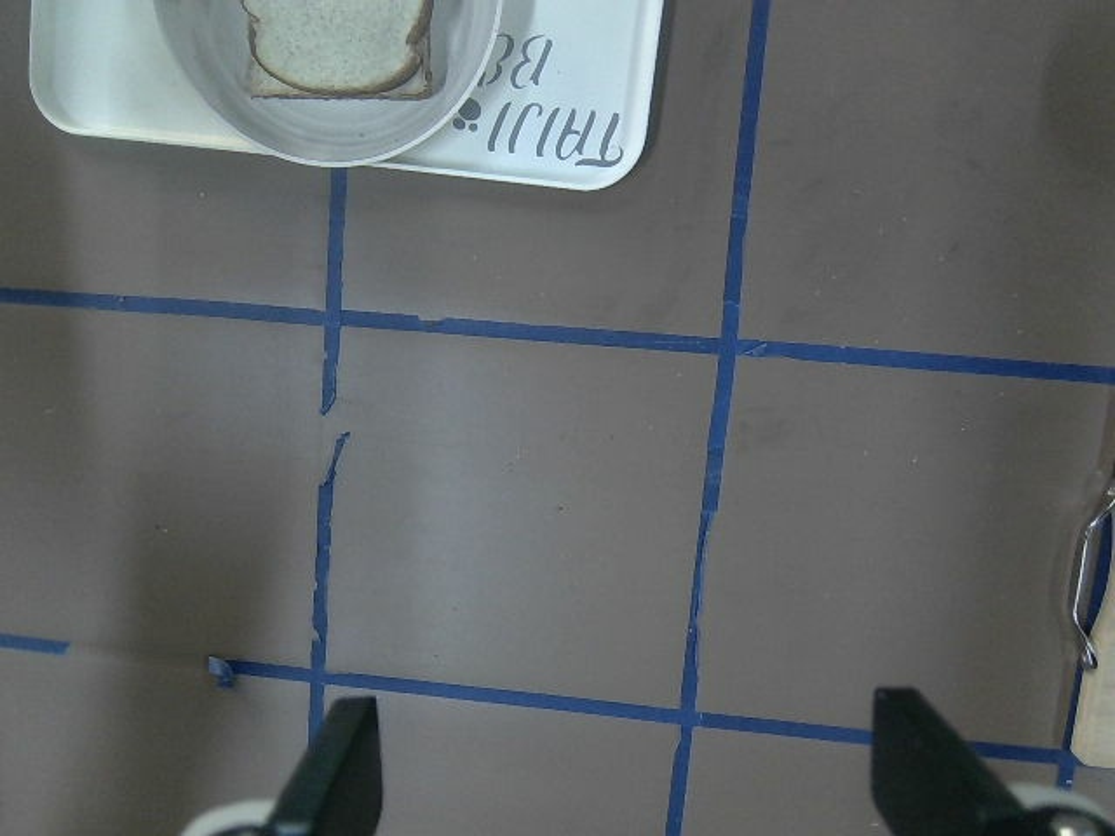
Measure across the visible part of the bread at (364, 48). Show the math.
Physical size ≈ 10.5 cm
Endpoints: (251, 48), (429, 48)
Apparent size = 429 − 251 = 178 px
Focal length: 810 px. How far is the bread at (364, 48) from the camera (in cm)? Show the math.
Depth = focal length × physical size ÷ apparent size = 810 × 10.5 ÷ 178 = 47.8 cm
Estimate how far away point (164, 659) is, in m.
0.550
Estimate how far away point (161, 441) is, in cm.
52.7
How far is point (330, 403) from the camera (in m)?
0.514
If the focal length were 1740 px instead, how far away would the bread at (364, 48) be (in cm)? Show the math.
Depth = focal length × physical size ÷ apparent size = 1740 × 10.5 ÷ 178 = 102.6 cm
